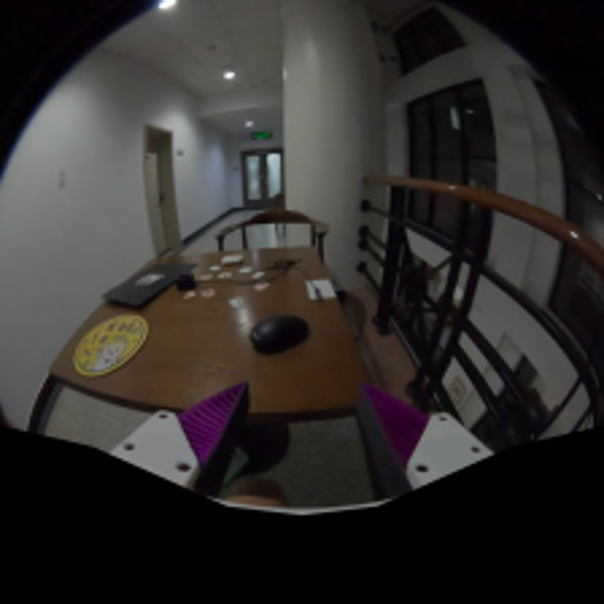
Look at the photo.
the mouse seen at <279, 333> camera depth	15.5 in
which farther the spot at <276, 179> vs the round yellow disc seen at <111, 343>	The spot at <276, 179>
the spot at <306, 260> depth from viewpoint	30.8 in
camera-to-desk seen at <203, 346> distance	15.7 in
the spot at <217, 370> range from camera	13.7 in
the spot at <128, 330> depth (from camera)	16.7 in
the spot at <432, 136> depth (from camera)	148.2 in
